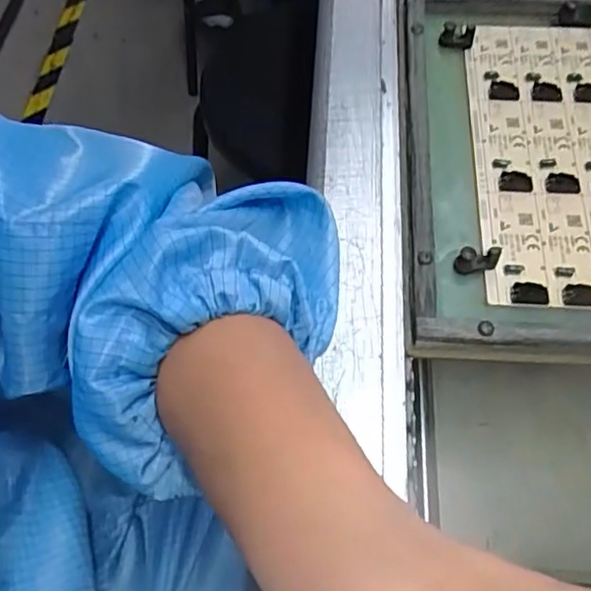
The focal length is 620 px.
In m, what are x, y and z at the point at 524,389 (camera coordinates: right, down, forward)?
(0.139, 0.056, 0.371)

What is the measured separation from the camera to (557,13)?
36.9 cm

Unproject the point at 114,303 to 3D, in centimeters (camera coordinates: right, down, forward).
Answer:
(-6.9, 0.2, 23.8)

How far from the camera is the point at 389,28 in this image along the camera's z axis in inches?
14.51

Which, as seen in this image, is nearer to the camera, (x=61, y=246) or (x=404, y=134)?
(x=61, y=246)

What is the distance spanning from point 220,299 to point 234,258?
0.057ft

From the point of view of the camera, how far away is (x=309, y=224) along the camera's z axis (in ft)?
0.93

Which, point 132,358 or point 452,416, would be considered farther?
point 452,416

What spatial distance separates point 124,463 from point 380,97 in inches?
9.02

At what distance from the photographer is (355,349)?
0.27m

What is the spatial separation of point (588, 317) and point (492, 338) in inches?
1.91

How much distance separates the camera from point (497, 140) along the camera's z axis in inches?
12.99

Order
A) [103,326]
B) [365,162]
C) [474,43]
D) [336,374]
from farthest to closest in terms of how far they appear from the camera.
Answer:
[474,43]
[365,162]
[336,374]
[103,326]

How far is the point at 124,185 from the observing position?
10.39 inches

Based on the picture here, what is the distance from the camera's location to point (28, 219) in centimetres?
25.2

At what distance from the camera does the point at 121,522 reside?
402mm

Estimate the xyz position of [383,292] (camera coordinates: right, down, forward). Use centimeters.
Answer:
(4.0, -0.2, 28.2)

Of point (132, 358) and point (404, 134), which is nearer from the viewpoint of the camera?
point (132, 358)

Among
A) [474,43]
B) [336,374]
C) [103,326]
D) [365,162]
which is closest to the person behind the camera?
[103,326]

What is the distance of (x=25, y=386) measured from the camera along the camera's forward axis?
0.925 feet

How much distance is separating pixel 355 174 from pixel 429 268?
6.3 cm

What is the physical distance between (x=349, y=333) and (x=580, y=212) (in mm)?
139

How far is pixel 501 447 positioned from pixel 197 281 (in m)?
0.22
